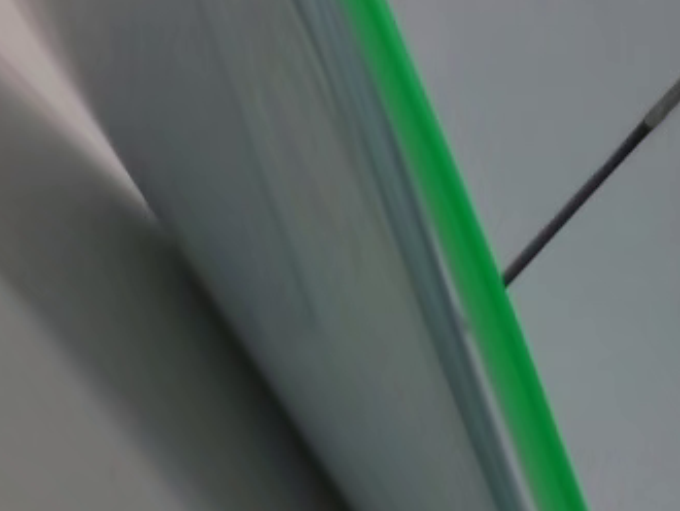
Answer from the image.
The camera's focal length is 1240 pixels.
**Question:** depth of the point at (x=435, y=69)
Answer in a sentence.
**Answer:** I'd say 444 millimetres.

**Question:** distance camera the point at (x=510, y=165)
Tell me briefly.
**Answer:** About 438 millimetres.

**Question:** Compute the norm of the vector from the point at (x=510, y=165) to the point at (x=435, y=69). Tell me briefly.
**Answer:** 44 millimetres

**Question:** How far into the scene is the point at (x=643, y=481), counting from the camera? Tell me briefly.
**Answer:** 434 millimetres from the camera.

